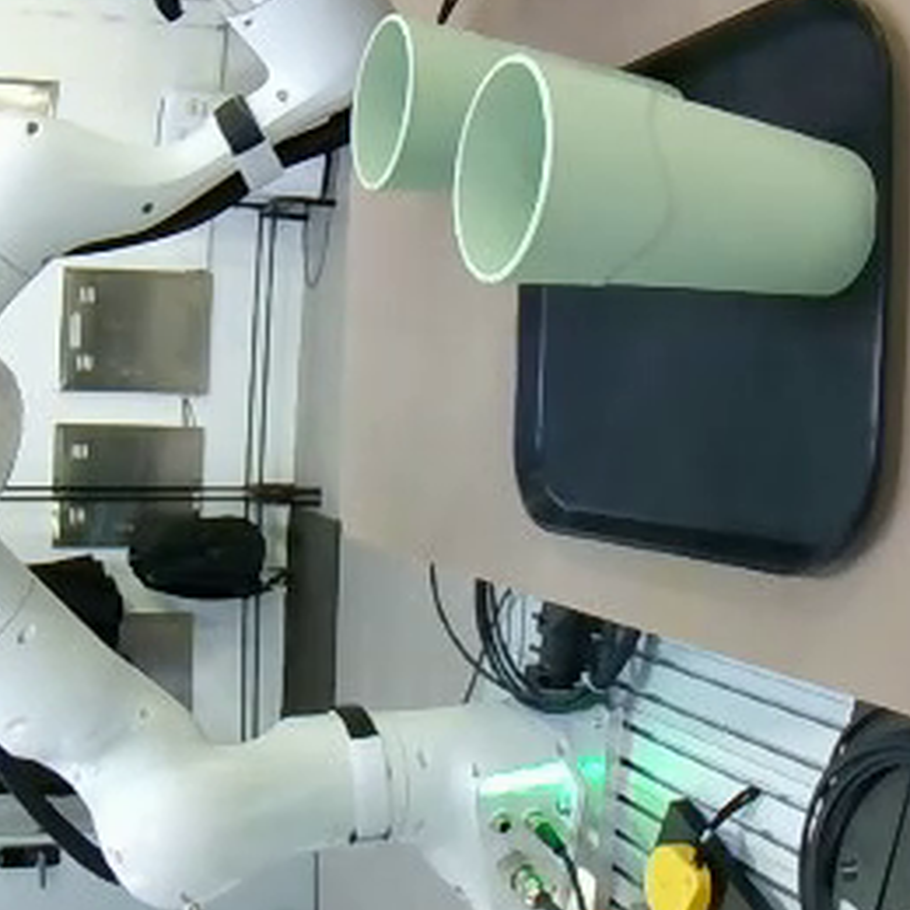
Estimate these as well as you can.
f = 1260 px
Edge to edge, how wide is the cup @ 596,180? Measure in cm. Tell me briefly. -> 7.5 centimetres, roughly.
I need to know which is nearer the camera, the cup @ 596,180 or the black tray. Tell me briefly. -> the cup
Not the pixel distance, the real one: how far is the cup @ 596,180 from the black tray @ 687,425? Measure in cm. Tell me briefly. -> Roughly 22.2 centimetres.
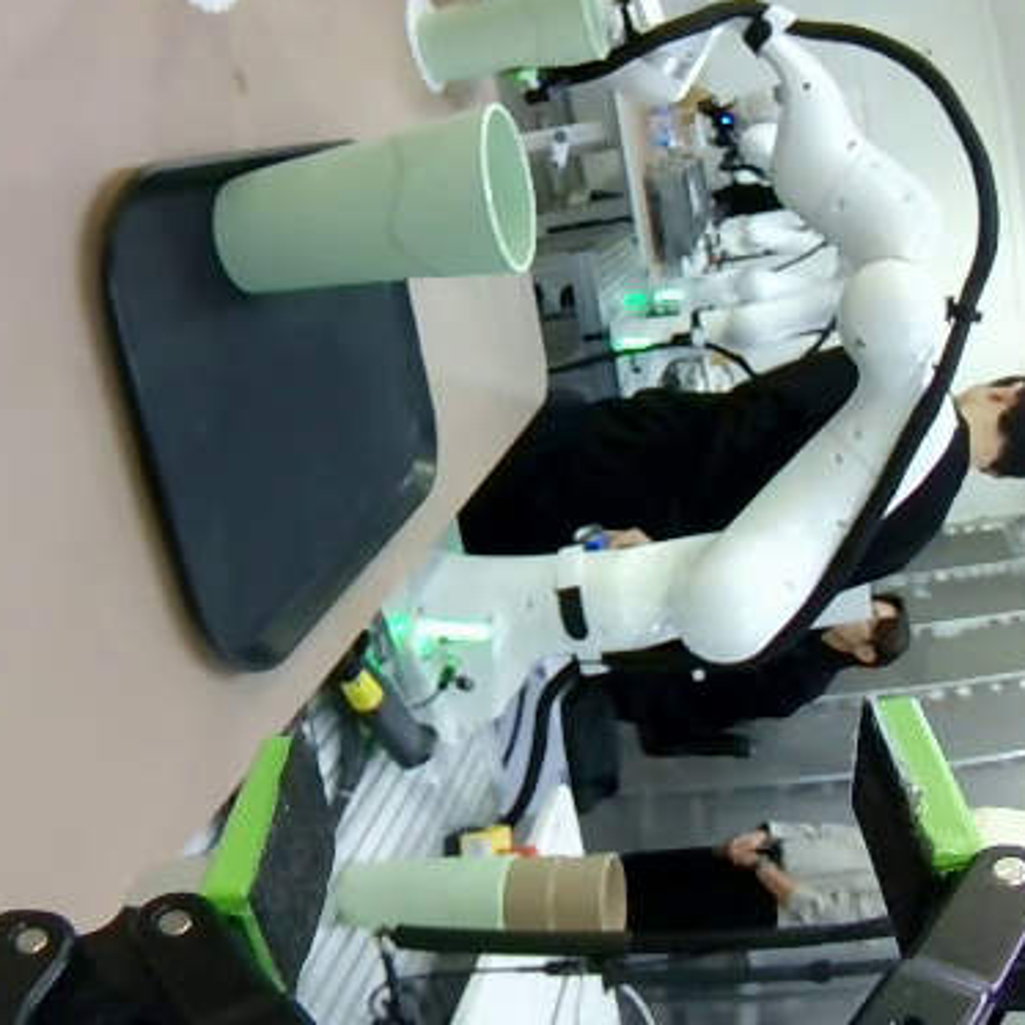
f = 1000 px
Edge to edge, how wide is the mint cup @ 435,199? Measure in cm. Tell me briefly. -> 7.3 centimetres, roughly.
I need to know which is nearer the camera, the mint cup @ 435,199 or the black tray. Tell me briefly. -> the mint cup
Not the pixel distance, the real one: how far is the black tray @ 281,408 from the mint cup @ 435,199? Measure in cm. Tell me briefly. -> Roughly 17.6 centimetres.
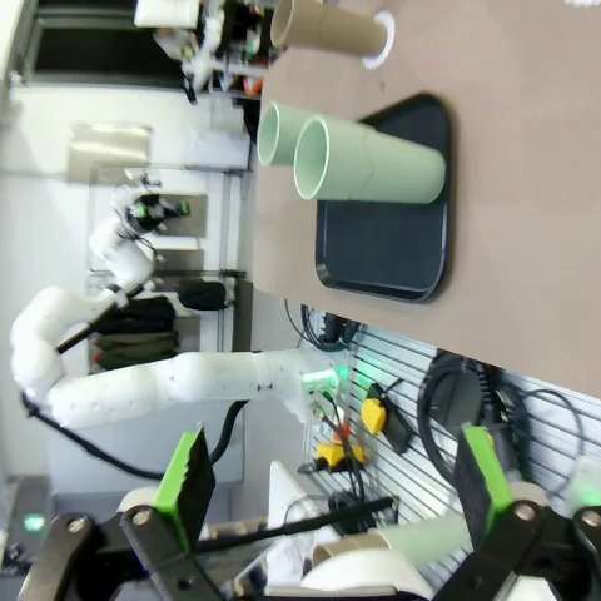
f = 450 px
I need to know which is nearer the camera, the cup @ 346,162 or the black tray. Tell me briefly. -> the cup
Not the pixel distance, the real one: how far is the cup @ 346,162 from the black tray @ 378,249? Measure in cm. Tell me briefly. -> Roughly 21.9 centimetres.
